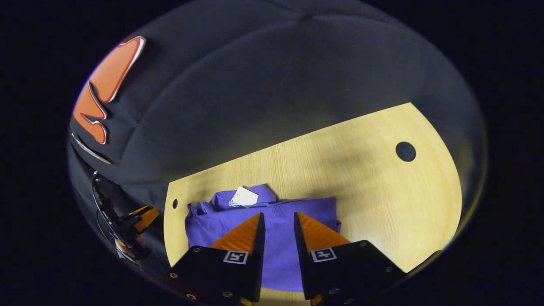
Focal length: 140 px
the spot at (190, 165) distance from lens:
0.412 m
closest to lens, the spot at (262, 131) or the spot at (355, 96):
the spot at (355, 96)
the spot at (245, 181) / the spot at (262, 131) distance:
0.172 m
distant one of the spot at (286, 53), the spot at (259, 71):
the spot at (259, 71)
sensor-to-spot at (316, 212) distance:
0.240 m
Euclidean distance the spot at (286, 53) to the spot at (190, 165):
0.443 m
